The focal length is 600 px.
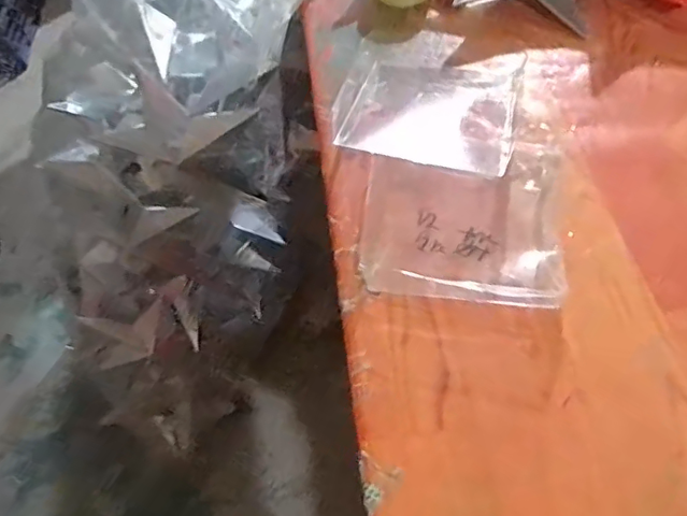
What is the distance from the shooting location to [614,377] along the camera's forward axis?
0.468 m

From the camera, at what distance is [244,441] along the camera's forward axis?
122.7cm

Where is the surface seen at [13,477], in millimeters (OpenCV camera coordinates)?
(-704, 469, 1299)

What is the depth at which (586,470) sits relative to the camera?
0.432 m

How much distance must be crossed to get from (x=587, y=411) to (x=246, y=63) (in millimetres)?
587

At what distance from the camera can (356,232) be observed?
57.3cm

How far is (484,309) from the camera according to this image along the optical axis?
0.513m

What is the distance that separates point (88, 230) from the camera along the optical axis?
1.020 meters

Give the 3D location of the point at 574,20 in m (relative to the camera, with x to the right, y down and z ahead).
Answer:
(0.280, -0.287, 0.727)

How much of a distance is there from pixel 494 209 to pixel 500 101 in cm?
15.3

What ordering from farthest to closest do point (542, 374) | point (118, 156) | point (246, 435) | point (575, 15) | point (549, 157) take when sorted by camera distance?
point (246, 435) → point (118, 156) → point (575, 15) → point (549, 157) → point (542, 374)

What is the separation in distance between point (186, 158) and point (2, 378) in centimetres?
94.5

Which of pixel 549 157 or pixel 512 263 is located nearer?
pixel 512 263

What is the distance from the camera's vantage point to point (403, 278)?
1.766 ft

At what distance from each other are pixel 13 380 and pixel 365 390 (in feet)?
4.003

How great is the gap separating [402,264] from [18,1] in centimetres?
211.0

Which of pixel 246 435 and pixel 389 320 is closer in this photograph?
pixel 389 320

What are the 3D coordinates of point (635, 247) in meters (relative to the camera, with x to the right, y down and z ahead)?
(0.270, -0.009, 0.550)

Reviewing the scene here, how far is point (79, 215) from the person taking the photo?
3.345 ft

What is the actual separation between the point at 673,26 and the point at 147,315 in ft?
2.918

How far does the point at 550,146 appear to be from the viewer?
23.87 inches

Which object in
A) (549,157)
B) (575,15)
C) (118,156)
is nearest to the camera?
(549,157)

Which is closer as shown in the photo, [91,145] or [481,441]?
[481,441]
